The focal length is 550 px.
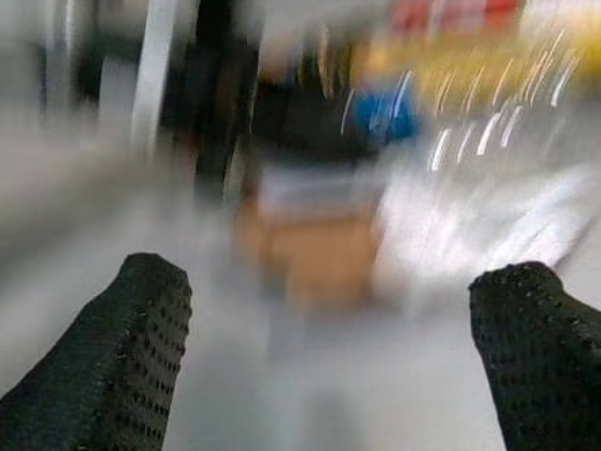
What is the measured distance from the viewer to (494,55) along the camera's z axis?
30.0cm

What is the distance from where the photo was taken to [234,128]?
23.4cm

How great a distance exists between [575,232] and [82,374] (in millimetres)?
229

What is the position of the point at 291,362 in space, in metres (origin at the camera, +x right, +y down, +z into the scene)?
(-0.004, 0.051, 0.205)

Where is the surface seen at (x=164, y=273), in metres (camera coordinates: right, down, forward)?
(-0.022, 0.008, 0.087)

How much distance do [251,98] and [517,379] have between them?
177 millimetres

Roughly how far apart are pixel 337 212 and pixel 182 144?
0.238ft

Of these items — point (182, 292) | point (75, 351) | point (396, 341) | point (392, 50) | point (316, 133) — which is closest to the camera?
point (75, 351)

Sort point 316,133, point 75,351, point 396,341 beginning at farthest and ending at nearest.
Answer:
point 316,133
point 396,341
point 75,351

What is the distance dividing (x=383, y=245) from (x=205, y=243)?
0.287 feet

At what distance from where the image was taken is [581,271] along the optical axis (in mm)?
222

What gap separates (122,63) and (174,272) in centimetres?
14.5

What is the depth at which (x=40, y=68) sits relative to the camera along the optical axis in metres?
0.21

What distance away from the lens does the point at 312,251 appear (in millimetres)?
228

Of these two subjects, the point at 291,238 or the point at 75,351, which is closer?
the point at 75,351

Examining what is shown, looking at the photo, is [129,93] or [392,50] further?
[392,50]

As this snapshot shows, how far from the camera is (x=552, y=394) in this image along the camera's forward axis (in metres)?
0.07

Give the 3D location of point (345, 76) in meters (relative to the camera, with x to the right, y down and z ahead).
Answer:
(0.025, -0.085, 0.316)

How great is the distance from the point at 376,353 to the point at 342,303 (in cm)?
2.7

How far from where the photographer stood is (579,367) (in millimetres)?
67

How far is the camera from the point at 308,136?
9.62 inches

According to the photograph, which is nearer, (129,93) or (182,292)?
(182,292)

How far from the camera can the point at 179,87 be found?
21.8 centimetres
